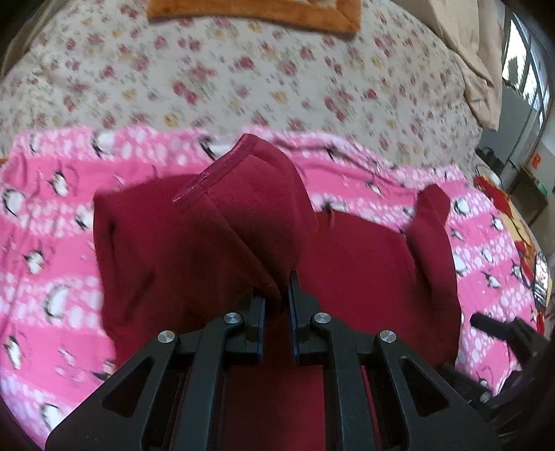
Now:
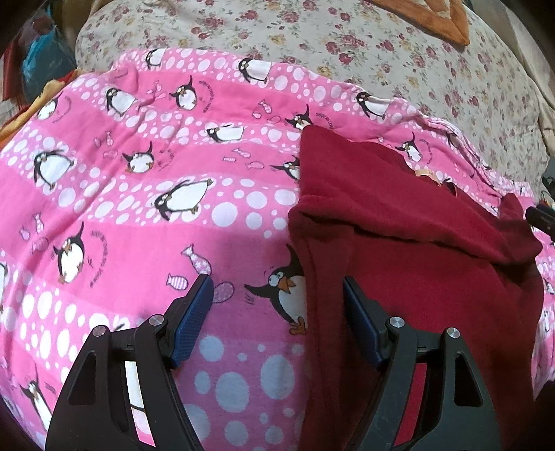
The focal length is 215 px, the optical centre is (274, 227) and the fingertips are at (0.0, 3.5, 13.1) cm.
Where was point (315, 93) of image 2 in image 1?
[158, 152]
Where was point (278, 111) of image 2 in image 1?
[131, 180]
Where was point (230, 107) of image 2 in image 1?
[93, 186]
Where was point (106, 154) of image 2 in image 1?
[13, 259]
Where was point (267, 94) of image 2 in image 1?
[118, 166]
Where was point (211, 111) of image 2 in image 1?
[79, 194]
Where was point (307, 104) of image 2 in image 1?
[153, 165]
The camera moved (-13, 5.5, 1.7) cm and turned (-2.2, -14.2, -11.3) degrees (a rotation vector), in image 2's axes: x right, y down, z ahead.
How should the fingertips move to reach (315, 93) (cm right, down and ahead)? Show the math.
Same point in image 1: (158, 152)
Lens distortion: too large to triangulate
Depth by eye ≈ 25.9 cm
Right of the camera ≈ 5.9 cm
Down from the camera ≈ -19.1 cm
From the fingertips = (right, down, depth) − fingertips = (5.9, -19.1, 25.9) − (0.0, 3.5, 13.1) = (5.9, -22.6, 12.8) cm
Would the fingertips close on that exact spot? no
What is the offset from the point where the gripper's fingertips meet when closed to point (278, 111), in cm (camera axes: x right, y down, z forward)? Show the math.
Same point in image 1: (131, 180)
Lens distortion: too large to triangulate
Depth by eye ≈ 28.0 cm
Right of the camera ≈ 0.5 cm
Down from the camera ≈ -16.8 cm
From the fingertips = (right, down, depth) − fingertips = (0.5, -16.8, 28.0) − (0.0, 3.5, 13.1) = (0.5, -20.3, 14.9) cm
Would the fingertips close on that exact spot? no
